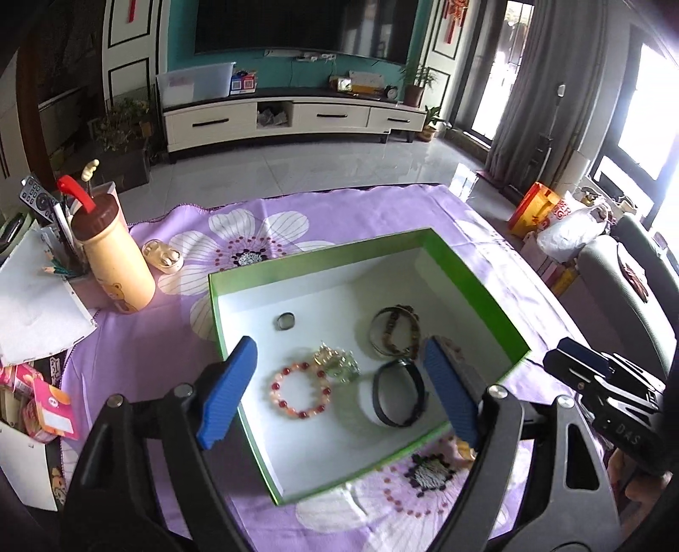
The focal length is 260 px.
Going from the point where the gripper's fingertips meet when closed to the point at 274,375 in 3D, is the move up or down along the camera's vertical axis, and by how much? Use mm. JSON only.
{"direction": "down", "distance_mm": 71}

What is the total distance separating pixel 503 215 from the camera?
152.5 centimetres

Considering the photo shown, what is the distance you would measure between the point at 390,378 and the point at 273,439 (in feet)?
0.439

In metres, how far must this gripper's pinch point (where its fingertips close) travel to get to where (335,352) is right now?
0.132

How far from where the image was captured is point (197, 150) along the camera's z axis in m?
1.430

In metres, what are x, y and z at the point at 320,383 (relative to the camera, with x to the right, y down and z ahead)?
(-0.019, 0.113, 0.241)

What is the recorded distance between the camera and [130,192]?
3.686 feet

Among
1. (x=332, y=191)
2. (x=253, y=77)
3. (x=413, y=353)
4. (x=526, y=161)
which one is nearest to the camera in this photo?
(x=413, y=353)

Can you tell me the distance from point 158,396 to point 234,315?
13.0 centimetres

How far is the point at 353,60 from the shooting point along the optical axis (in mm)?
1581

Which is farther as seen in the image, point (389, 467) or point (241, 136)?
point (241, 136)

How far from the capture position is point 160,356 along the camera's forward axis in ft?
0.737

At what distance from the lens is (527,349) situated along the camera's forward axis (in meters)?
0.215

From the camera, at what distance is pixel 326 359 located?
24.9 cm

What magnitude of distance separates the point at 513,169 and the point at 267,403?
2418mm

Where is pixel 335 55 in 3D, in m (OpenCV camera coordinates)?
(-0.030, -1.631, 1.501)

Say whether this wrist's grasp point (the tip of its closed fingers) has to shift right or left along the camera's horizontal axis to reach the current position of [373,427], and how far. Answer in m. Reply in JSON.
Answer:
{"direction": "right", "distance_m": 0.033}

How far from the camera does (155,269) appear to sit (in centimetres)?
30.2

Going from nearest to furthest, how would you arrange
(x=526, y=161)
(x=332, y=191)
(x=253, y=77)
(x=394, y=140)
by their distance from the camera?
1. (x=332, y=191)
2. (x=253, y=77)
3. (x=526, y=161)
4. (x=394, y=140)

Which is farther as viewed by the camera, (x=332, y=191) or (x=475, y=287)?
(x=332, y=191)

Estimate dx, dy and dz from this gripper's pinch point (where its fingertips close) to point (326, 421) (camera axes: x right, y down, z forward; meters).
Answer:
(-0.012, 0.108, 0.084)

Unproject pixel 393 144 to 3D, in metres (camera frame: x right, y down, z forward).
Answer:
(0.466, -1.084, 2.047)

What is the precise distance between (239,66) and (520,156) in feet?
7.529

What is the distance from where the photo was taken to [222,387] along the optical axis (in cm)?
7.7

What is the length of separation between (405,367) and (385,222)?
266 millimetres

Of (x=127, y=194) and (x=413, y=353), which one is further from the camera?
(x=127, y=194)

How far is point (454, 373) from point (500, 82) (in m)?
3.155
